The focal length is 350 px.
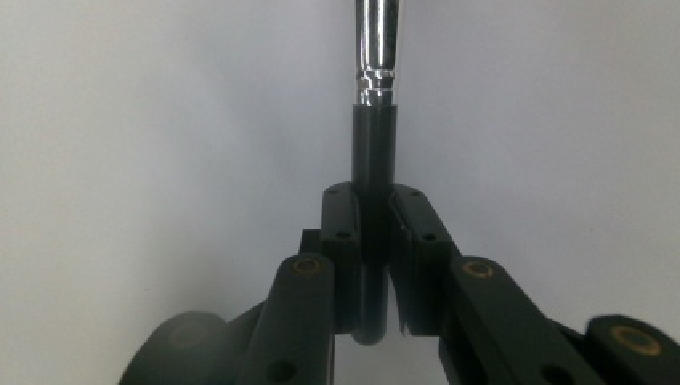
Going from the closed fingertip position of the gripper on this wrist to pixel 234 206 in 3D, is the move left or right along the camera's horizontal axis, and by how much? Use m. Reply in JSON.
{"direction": "left", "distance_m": 0.050}

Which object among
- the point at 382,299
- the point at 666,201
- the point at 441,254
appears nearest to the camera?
the point at 441,254

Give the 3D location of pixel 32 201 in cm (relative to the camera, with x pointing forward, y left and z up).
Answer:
(15.0, 13.3, -0.4)

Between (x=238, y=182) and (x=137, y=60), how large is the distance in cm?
6.3

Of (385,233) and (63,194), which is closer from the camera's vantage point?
(385,233)

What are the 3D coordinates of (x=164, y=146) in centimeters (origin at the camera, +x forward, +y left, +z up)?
(13.9, 7.0, 1.8)

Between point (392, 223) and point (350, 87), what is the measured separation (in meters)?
0.061

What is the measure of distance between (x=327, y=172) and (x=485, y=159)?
0.183 feet

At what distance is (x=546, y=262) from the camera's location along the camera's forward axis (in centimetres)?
12.1

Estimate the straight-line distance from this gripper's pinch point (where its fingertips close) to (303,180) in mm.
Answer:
31

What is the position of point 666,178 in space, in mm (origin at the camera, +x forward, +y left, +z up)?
(113, -107, 4)

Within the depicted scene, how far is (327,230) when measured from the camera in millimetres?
77

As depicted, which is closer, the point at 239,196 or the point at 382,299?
the point at 382,299

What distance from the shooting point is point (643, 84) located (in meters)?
0.112

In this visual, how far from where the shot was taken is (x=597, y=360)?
2.11 inches

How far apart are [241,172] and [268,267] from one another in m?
0.038

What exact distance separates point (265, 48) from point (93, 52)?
0.237 ft

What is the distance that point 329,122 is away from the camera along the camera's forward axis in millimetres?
128

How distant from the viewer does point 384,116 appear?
0.074 m

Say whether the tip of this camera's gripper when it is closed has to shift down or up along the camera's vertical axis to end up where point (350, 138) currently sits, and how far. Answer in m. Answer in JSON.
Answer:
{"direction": "up", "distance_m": 0.026}

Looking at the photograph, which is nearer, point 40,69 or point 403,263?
point 403,263

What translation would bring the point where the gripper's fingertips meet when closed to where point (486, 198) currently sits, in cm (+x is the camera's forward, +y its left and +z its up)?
(1.0, -4.3, 0.4)

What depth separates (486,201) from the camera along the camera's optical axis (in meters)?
0.122

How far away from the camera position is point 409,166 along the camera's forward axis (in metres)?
0.125

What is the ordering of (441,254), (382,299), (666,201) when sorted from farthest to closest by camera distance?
(666,201), (382,299), (441,254)

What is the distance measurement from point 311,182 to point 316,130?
1.9cm

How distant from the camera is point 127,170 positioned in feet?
0.466
